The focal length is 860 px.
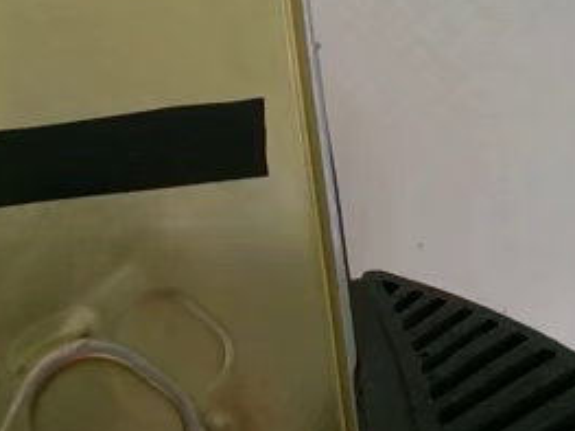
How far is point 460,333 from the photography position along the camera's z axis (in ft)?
0.36

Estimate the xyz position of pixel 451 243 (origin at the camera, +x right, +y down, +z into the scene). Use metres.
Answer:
(0.030, 0.005, 0.164)

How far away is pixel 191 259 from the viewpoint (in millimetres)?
103

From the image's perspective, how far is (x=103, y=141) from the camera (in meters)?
0.10

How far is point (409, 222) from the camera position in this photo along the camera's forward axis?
162 mm

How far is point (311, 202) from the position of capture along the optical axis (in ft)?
0.35

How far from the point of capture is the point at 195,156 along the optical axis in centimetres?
10.4

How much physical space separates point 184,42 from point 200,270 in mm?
28

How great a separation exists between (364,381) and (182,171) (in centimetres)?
3.3

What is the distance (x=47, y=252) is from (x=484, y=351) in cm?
5.4

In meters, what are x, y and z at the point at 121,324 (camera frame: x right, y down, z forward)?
(-0.020, 0.013, 0.100)

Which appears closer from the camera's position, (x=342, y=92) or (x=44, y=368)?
(x=44, y=368)

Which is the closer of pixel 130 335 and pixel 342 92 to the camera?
pixel 130 335

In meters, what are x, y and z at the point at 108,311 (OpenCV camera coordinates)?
(-0.021, 0.011, 0.100)

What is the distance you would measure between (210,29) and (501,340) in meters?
0.05

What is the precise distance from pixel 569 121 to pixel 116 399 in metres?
0.11

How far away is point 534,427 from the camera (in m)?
0.09

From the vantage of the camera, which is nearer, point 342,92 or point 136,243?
point 136,243

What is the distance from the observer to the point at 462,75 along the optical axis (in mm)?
167

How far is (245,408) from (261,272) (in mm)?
16

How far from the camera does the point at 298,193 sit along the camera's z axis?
0.350ft
